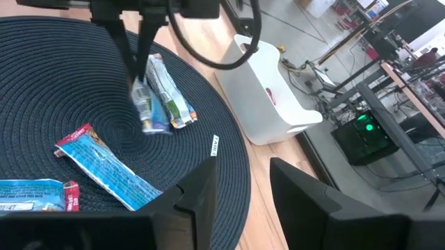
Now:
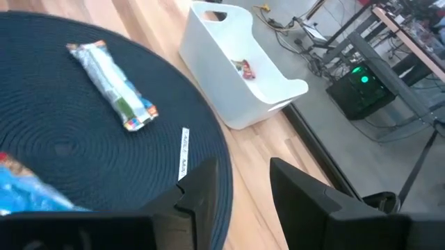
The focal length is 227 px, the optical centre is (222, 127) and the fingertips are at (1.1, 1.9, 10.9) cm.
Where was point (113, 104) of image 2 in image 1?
[165, 104]
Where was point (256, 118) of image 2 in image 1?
[275, 137]
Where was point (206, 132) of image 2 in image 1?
[232, 142]
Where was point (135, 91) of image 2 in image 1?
[182, 97]
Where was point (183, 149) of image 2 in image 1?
[212, 152]
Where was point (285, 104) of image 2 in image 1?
[300, 130]
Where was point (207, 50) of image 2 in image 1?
[243, 74]
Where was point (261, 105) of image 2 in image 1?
[282, 125]
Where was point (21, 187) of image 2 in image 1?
[99, 151]
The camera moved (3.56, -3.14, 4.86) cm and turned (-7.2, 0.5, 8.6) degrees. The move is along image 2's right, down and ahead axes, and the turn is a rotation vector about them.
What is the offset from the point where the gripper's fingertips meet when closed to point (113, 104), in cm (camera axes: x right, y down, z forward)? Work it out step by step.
Match in image 1: (165, 104)
Lens distortion: small
Corrected for the turn = (165, 104) rotated by (7.2, -0.5, -8.6) degrees = (157, 84)
Shift in x = 157 - 113 = 44 px
Pixels from centre = 157 - 222 = -65 px
Depth = (focal length · move right - pixels from centre · move ahead) / shift = (227 · 3.56 - (-65) · 4.86) / 44 = (808.12 - (-315.9)) / 44 = 1124.02 / 44 = 25.5 cm
Right of the camera ≈ -12.4 cm
Down from the camera ≈ -2.6 cm
Offset = (right, down, depth) - fingertips = (-12.4, -2.6, 25.5) - (1.1, 1.9, 10.9) = (-13.5, -4.5, 14.6) cm
Would the fingertips close on that exact spot? no
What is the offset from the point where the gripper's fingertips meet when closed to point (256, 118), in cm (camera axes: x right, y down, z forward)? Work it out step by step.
Match in image 1: (275, 137)
Lens distortion: small
Corrected for the turn = (275, 137) rotated by (7.2, -0.5, -8.6) degrees = (272, 101)
Shift in y = 101 - 118 = -17 px
Pixels from centre = 101 - 127 = -26 px
Depth = (focal length · move down - pixels from centre · move ahead) / shift = (227 · (-3.14) - (-26) · 4.86) / (-17) = (-712.78 - (-126.36)) / (-17) = -586.42 / (-17) = 34.5 cm
Right of the camera = (x - centre x) · depth / focal length = (256 - 222) · 34.5 / 227 = 5.2 cm
Down from the camera = (y - centre y) · depth / focal length = (118 - 127) · 34.5 / 227 = -1.4 cm
Offset = (right, down, depth) - fingertips = (5.2, -1.4, 34.5) - (1.1, 1.9, 10.9) = (4.1, -3.3, 23.6) cm
Would the fingertips close on that exact spot? no
